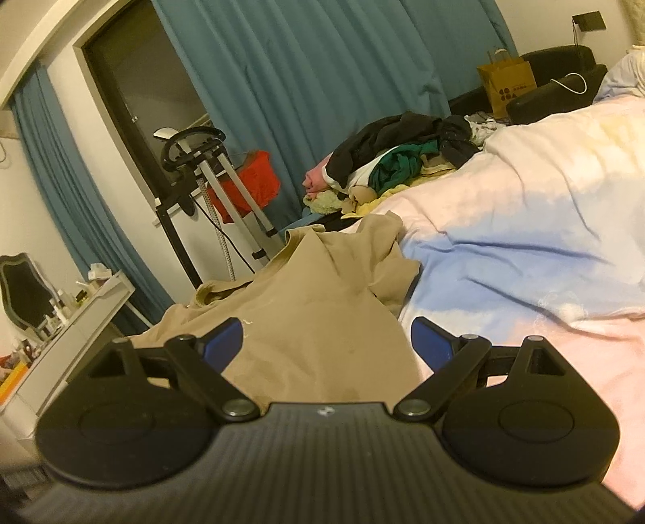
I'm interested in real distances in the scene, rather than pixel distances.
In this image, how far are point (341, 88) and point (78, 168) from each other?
1623 mm

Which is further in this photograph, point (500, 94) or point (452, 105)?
point (452, 105)

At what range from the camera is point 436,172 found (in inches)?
41.62

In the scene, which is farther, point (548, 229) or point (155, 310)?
point (155, 310)

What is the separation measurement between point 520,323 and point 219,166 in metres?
1.123

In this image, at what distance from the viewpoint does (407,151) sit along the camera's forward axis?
3.382ft

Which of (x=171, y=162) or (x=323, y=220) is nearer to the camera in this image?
(x=171, y=162)

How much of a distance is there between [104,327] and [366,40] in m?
1.971

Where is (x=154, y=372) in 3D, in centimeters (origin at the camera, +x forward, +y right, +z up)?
(7.7, -5.4, -4.0)

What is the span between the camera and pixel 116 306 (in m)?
1.332

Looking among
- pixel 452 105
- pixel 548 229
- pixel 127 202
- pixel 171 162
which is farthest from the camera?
pixel 127 202

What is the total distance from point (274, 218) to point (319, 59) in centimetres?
83.2

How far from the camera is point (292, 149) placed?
1.428 metres

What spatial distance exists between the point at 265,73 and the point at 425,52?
800 millimetres

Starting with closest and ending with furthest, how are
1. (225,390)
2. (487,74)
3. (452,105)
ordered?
(225,390) → (487,74) → (452,105)

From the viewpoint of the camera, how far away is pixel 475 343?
84 mm

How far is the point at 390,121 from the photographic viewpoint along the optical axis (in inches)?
42.99

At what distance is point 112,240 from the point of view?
1.474 metres

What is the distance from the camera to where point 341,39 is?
3.982 ft

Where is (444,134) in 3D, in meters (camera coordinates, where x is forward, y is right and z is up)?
(1.010, 0.446, 0.428)

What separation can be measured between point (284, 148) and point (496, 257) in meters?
1.300

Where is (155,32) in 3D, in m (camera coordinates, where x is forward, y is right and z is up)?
(1.246, -1.053, 1.329)

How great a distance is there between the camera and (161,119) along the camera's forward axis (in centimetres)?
149.1
